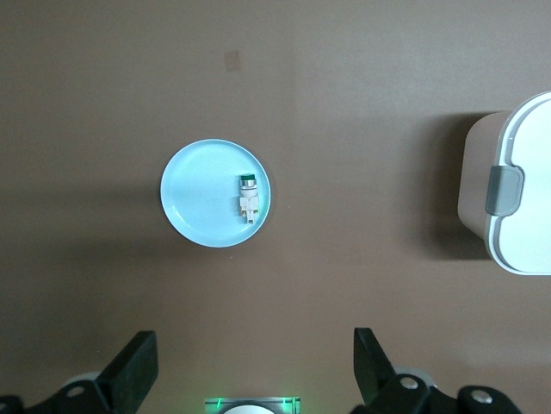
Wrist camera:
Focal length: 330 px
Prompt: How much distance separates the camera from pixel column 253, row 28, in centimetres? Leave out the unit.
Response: 51.2

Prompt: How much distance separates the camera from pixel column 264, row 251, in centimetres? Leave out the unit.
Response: 60.1

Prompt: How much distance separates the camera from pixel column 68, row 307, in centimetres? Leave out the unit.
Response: 62.9

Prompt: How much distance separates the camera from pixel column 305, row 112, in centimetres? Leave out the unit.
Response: 54.2

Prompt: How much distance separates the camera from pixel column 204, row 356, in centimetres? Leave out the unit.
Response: 65.5

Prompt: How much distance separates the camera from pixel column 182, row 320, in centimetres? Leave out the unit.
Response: 63.5

